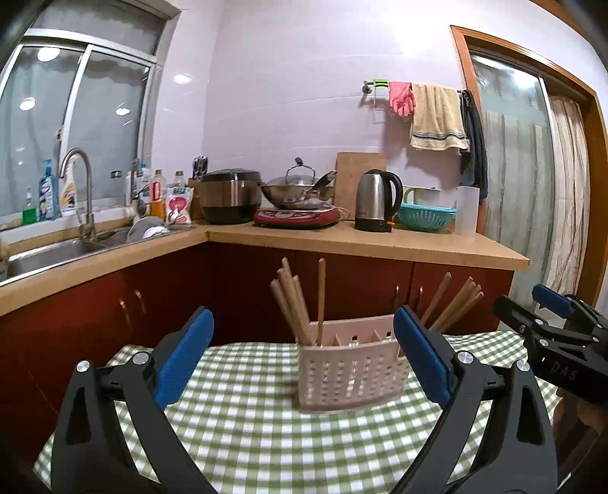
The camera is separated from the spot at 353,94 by 108 cm.
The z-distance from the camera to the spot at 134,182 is 93 cm.
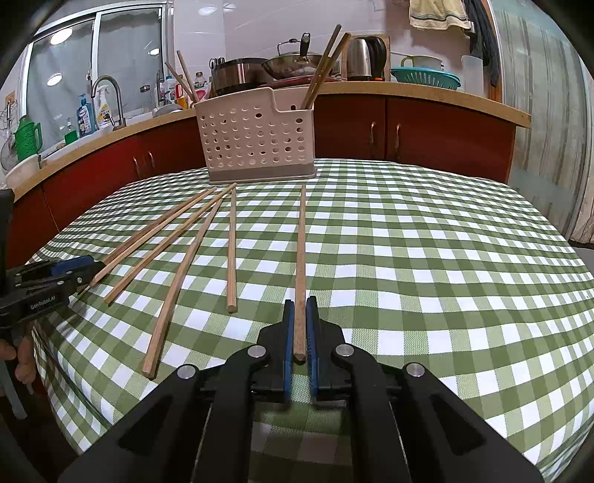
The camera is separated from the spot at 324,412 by 8 cm.
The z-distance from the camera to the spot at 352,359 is 7 cm.
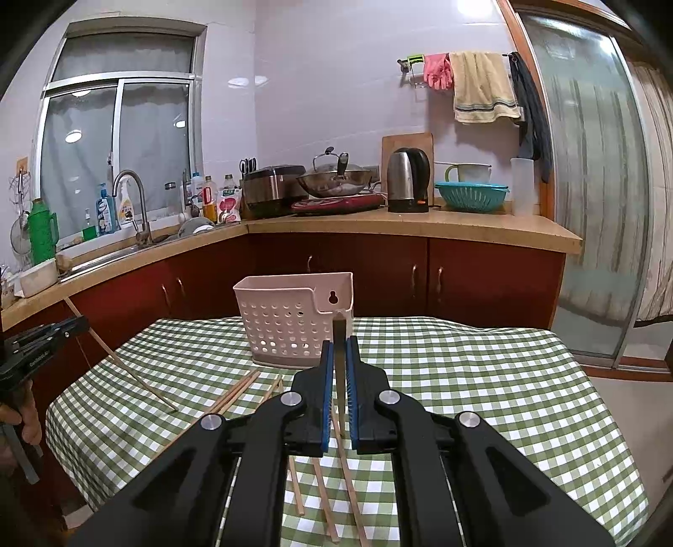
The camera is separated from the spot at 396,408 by 7 cm.
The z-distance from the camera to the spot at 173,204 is 129 cm.
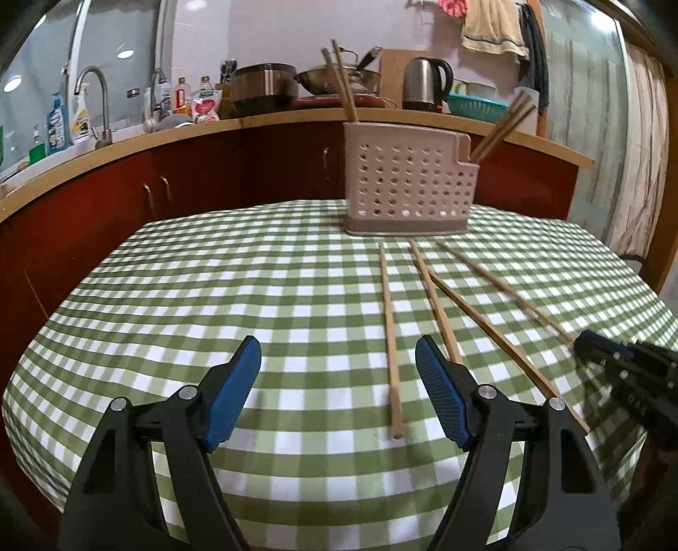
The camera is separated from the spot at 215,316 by 21 cm.
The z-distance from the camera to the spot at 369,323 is 21 cm.
